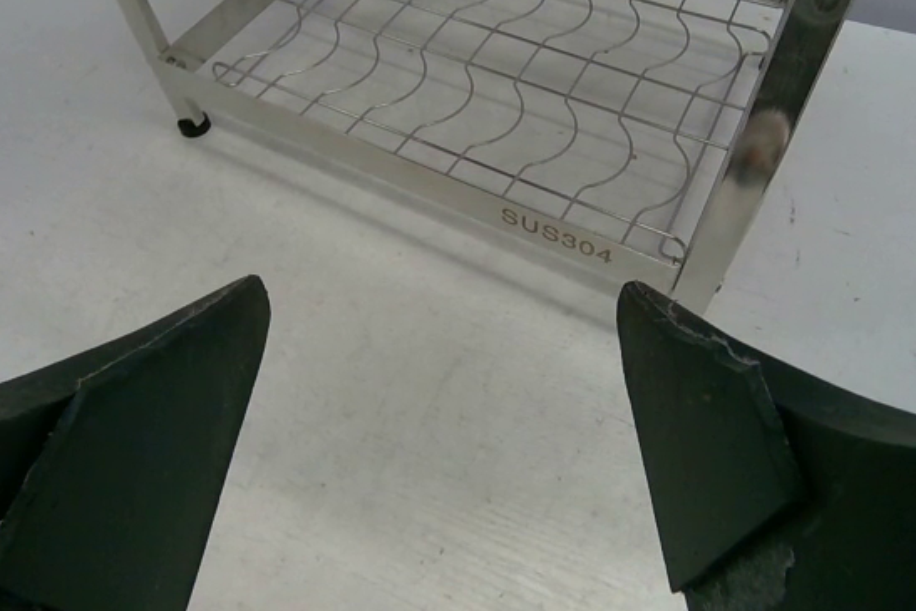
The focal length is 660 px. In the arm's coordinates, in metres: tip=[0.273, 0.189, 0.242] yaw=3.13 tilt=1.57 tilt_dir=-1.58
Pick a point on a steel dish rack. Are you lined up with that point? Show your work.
Steel dish rack: at (591, 87)
Spot straight below the gripper: (480, 544)
Offset right in the image ≈ 0.088 m
Offset up in the image ≈ 0.324 m
Image right, in the arm's axes = (cos(yaw), sin(yaw)) = (cos(3.13), sin(3.13)) = (-1.000, 0.012)
Image up, in the arm's axes = (-sin(yaw), cos(yaw)) = (-0.012, -1.000)
Move = offset right * image right + offset up * image up = 0.088 * (-1.000, 0.012) + 0.324 * (-0.012, -1.000) = (-0.092, -0.323) m
New position = tip + move = (0.273, 0.189) + (-0.092, -0.323) = (0.181, -0.134) m
Length of the move = sqrt((-0.092)^2 + (-0.323)^2) = 0.336 m
Lined up (within 0.02 m)? 0.336 >= 0.02, so no
